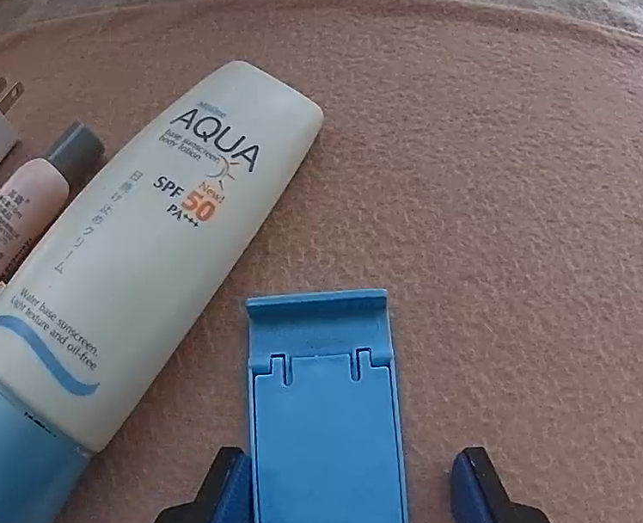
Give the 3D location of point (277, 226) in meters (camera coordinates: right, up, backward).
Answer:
(-0.013, 0.010, -0.151)

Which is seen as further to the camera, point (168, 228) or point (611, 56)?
point (611, 56)

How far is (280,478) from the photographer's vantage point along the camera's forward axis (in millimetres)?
117

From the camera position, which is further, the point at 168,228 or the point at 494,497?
the point at 168,228

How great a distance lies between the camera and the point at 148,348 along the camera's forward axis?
0.12 m

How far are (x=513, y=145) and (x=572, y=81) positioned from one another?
0.05m

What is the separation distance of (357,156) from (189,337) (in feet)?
0.24

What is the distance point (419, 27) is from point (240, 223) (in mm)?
113

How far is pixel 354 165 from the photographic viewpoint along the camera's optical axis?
159 millimetres

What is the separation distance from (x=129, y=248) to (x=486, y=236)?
0.315ft

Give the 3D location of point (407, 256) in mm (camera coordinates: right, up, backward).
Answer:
(24, 1, -145)

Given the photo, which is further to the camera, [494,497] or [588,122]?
[588,122]

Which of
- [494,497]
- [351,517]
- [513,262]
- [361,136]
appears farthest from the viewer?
[361,136]

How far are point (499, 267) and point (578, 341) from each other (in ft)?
0.10

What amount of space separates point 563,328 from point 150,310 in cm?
10.7

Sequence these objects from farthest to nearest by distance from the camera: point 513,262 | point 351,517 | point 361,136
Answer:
point 361,136 → point 513,262 → point 351,517

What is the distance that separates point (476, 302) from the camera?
13.8 centimetres

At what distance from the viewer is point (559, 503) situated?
0.370 ft

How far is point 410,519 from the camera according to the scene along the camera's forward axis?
114mm

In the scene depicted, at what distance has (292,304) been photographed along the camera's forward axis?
0.437ft

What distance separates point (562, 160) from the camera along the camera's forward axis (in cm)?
15.8

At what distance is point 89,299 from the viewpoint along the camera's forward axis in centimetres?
11.3

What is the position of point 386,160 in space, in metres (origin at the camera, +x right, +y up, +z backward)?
(0.019, 0.031, -0.159)
